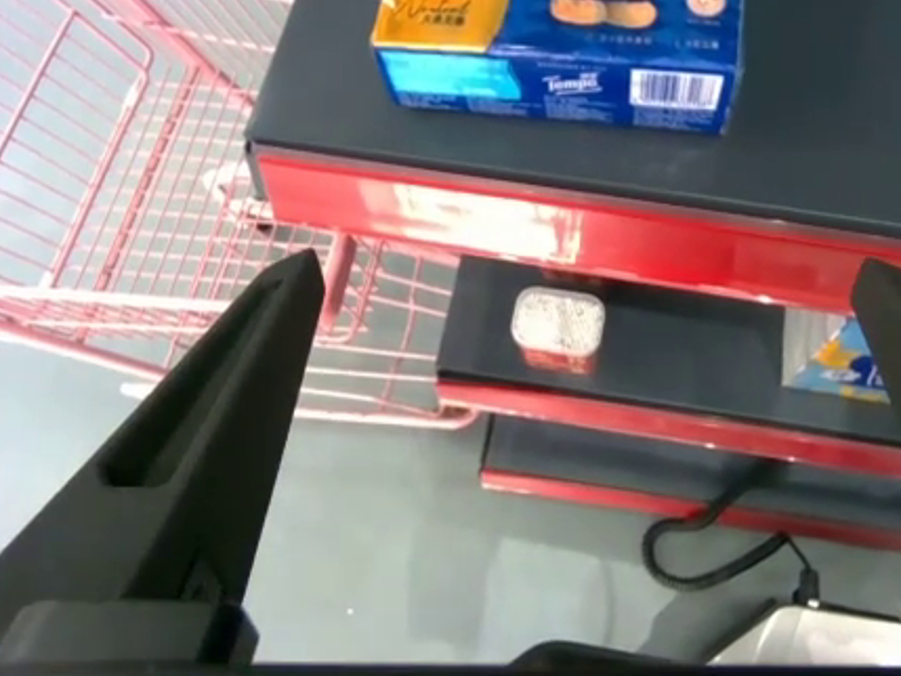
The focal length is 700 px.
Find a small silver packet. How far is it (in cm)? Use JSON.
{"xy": [557, 326], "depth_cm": 67.8}
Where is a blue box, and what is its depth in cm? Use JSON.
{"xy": [563, 5], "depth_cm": 30.5}
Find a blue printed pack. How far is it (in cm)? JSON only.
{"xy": [836, 357], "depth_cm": 60.5}
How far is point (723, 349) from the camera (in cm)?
73.9
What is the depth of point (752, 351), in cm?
73.5
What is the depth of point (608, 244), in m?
0.35
